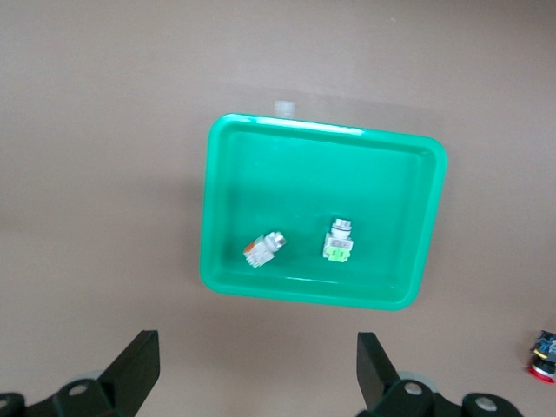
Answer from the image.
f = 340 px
Input: How far is the green tray seen at [287, 175] from the end of the gripper fingers?
Output: 348 millimeters
